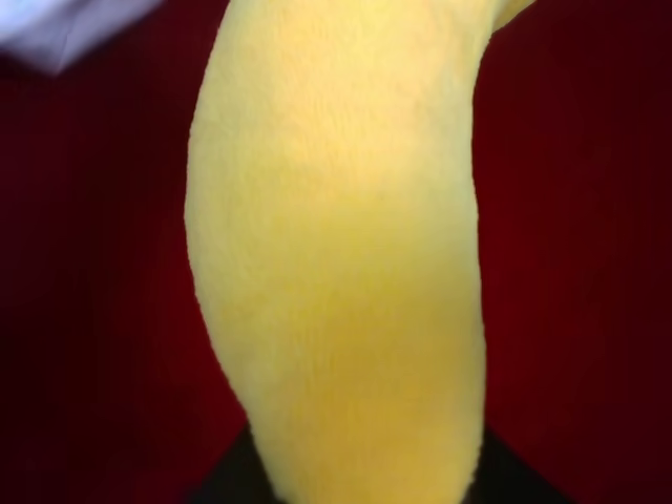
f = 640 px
How far is the spot at x=34, y=69 from me, looking through this camera? No need to be exact.

Approximately 250 millimetres

dist the spot at x=181, y=279 to the spot at x=610, y=159? No need to be exact.

Approximately 172 millimetres

Give the depth of the spot at x=543, y=130 relative to the camera. No need to be exact.

Approximately 247 millimetres

Tell me the distance between the camera and the spot at x=504, y=229. No need to be exact.

Approximately 248 millimetres

